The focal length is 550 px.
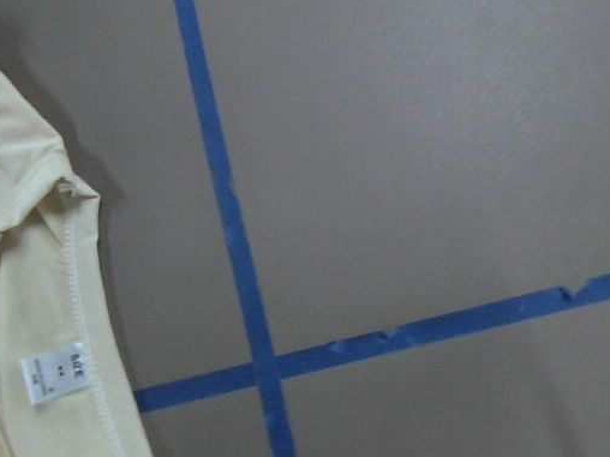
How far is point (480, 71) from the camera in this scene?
0.248 meters

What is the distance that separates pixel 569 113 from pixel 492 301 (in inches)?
3.51

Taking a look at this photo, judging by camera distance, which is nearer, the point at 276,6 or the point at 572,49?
the point at 572,49

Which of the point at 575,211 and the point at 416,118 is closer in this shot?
the point at 575,211

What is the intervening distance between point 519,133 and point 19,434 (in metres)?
0.254

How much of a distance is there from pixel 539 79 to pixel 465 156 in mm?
48

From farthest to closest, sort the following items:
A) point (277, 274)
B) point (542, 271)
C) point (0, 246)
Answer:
point (0, 246)
point (277, 274)
point (542, 271)

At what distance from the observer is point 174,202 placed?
0.259m

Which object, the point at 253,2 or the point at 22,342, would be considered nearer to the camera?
the point at 22,342

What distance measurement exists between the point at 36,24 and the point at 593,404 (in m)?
0.318

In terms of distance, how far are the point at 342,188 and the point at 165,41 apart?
0.119 metres

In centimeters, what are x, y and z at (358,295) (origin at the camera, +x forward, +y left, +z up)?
(23.4, -2.3, -2.9)

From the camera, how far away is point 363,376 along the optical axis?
225 millimetres

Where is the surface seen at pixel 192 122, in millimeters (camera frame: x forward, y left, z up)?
(267, 53, 50)

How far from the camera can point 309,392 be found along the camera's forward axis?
22.7 centimetres

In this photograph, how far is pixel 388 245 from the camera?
237 mm

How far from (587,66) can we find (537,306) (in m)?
0.109

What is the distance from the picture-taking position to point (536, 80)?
0.243 meters

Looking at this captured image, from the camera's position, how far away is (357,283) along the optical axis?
0.235m

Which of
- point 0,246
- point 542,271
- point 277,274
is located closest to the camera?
point 542,271

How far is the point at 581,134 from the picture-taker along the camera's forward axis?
0.766ft

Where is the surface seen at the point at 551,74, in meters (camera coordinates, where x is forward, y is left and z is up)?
(0.242, -0.109, 0.068)

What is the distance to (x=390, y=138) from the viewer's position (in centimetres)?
24.8
